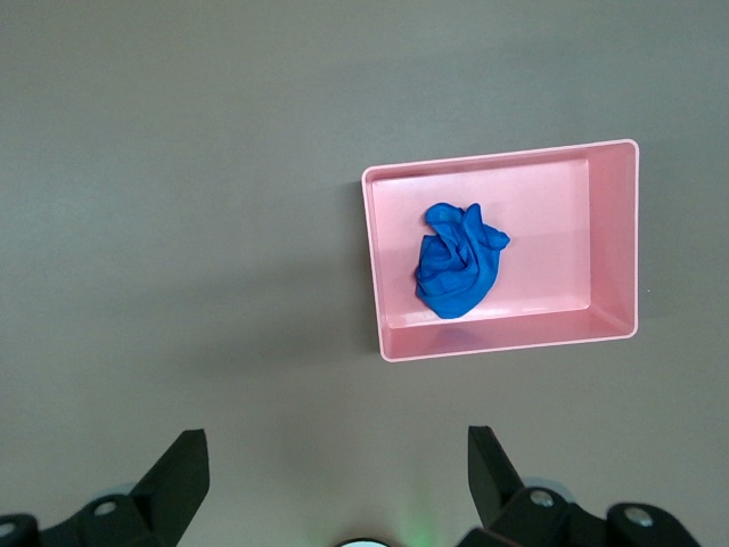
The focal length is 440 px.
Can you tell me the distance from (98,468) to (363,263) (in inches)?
21.33

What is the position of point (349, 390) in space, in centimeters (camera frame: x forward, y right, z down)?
(66.2, -2.7, 17.3)

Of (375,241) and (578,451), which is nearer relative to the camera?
(375,241)

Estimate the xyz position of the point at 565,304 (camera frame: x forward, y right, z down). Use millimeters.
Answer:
(637, 287, 43)

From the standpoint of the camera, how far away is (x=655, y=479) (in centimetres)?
68.3

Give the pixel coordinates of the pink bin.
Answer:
[501, 162]

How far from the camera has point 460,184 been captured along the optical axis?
1.990ft

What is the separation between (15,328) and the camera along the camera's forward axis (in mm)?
654

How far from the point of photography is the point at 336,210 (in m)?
0.61

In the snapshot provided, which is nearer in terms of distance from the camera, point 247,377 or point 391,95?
point 391,95

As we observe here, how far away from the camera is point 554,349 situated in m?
0.64

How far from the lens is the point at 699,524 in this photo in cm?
69.7

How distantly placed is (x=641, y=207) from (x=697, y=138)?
11.1 centimetres

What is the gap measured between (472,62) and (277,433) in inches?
23.62

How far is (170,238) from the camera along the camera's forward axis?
62.3cm

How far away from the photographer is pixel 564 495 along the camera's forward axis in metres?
0.69

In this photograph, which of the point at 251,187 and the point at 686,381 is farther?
the point at 686,381

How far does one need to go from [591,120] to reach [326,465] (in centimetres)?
63.0

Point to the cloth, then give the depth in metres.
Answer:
(458, 260), 0.595 metres
